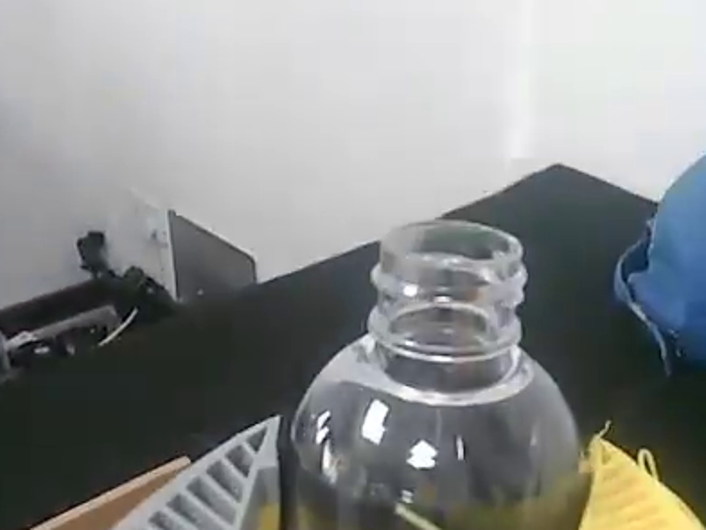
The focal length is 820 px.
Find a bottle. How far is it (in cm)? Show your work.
Position in the image: (432, 423)
Edge pixels: (294, 465), (586, 486)
Span in pixels = √((586 - 294)² + (486 - 465)²) = 293 px
True span ≈ 4.0 cm
Depth = focal length · true span / span in pixels = 820 · 4.0 / 293 = 11.2 cm
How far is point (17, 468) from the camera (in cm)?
43.8
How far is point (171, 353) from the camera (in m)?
0.53
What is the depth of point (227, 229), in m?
1.29
